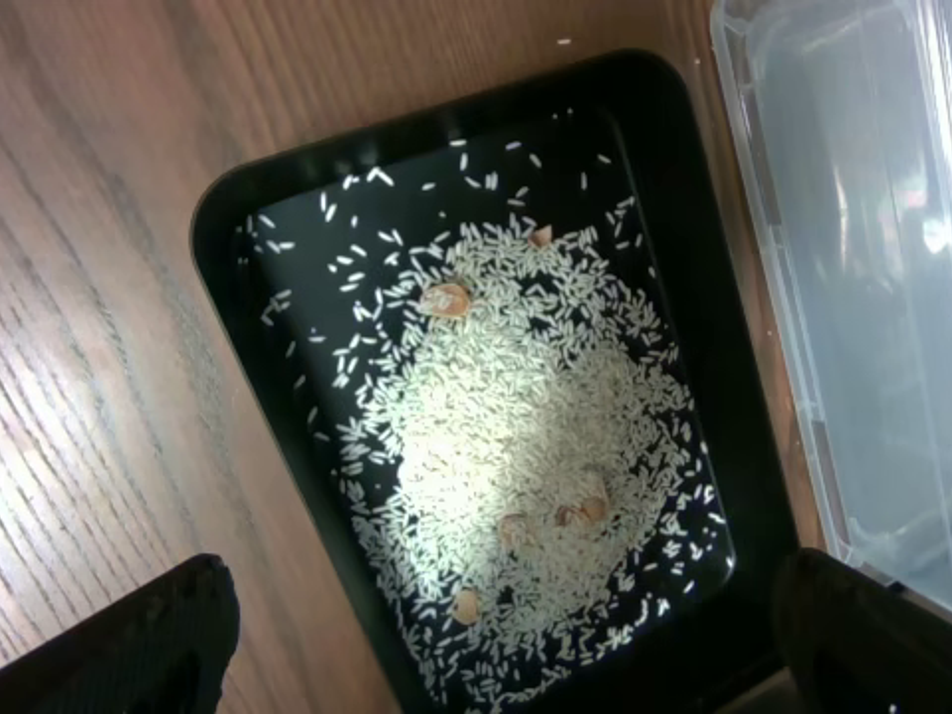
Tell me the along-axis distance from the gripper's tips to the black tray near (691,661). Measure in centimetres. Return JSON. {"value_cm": 15.2}
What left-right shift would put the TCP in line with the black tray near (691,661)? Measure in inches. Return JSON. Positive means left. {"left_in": -3.8}
